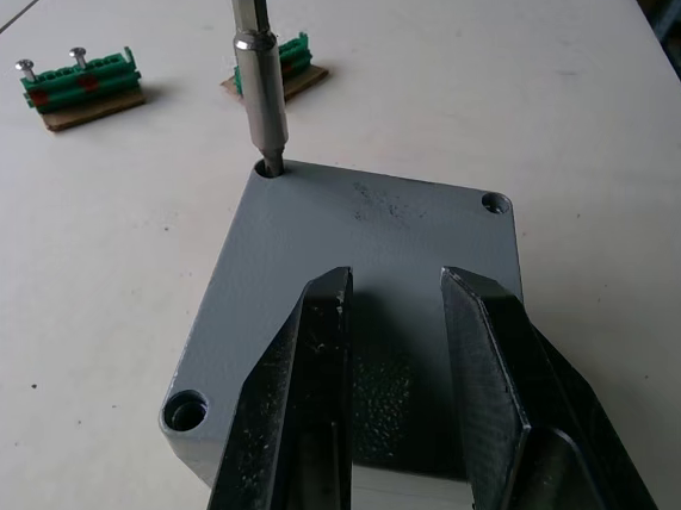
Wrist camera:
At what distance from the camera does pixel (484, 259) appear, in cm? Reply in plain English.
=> The camera's distance to pixel (484, 259) comes out to 11.0 cm.
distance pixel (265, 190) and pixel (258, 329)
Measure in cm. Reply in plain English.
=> A straight line from pixel (265, 190) to pixel (258, 329) would be 4.0 cm long.
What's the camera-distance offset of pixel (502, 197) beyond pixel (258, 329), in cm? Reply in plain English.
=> Subtracting the depth of pixel (258, 329) from that of pixel (502, 197) gives 2.7 cm.
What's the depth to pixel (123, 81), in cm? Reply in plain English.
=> The camera's distance to pixel (123, 81) comes out to 21.9 cm.
